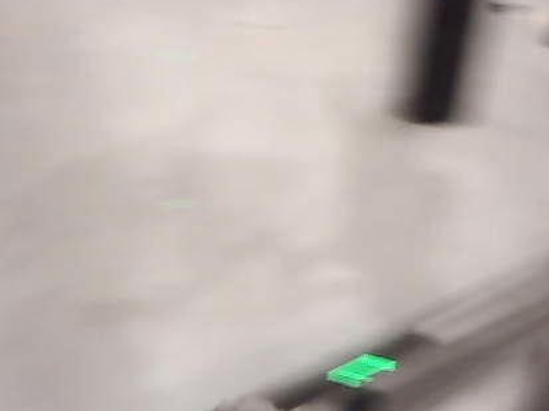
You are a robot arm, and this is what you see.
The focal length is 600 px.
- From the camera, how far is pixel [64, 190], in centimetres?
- 32.0 centimetres
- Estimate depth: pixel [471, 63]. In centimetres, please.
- 47.3 centimetres
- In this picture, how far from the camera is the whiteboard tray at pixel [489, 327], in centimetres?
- 65.8 centimetres
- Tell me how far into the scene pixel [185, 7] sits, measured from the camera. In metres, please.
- 0.318 metres
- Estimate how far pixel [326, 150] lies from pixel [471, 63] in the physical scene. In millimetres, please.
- 149 millimetres
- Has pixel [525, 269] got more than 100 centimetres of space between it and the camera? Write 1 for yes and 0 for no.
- 0
